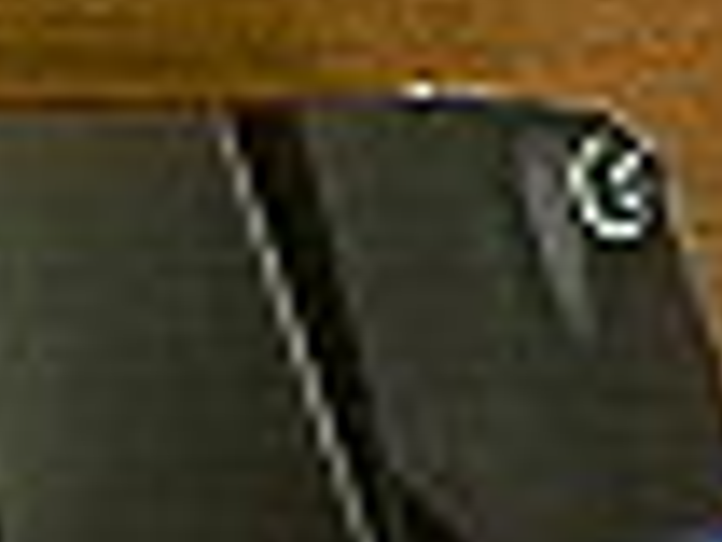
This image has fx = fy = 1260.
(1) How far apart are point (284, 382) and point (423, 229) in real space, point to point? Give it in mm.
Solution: About 101 mm
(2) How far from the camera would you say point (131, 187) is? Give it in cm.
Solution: About 58.8 cm
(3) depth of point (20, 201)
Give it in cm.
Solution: About 54.9 cm
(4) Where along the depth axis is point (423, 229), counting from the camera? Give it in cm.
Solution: About 62.1 cm
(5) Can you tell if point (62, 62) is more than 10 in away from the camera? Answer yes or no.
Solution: Yes
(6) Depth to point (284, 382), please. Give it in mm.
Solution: About 587 mm
